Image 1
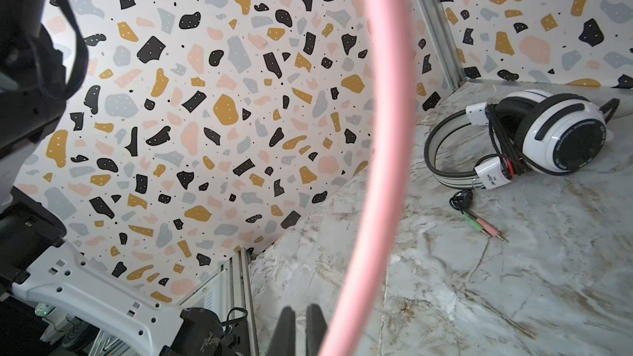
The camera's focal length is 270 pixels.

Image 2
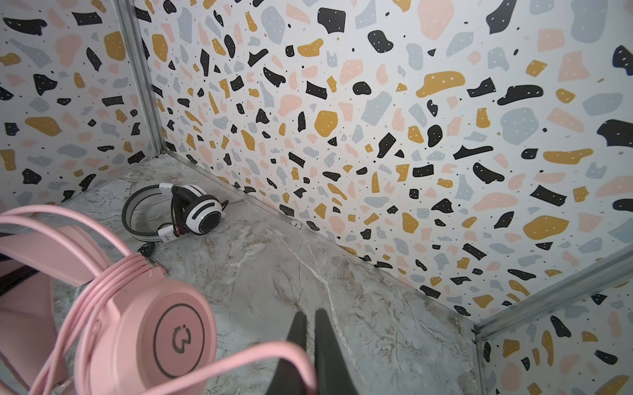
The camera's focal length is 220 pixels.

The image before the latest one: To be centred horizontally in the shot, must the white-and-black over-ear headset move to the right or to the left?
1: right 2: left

2

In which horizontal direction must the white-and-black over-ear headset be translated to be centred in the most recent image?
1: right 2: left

1

